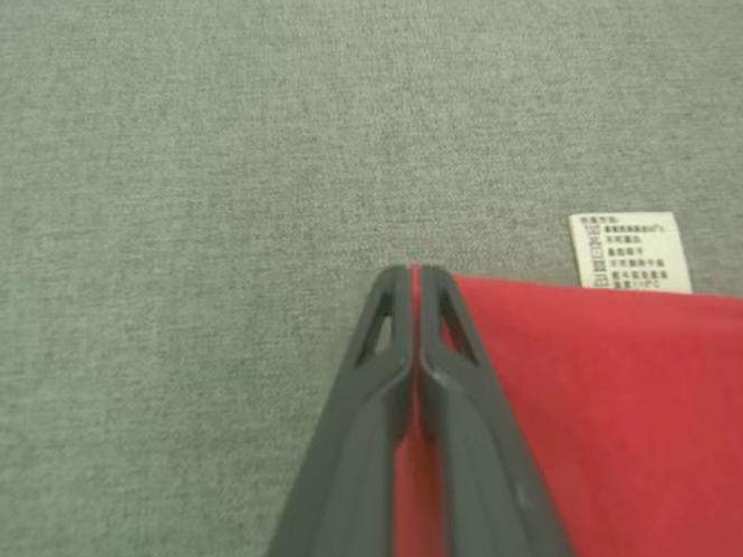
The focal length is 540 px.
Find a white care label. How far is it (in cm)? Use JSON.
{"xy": [628, 251], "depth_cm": 12.5}
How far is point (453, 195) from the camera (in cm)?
12.9
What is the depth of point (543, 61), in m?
0.151
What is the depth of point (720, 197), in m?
0.134
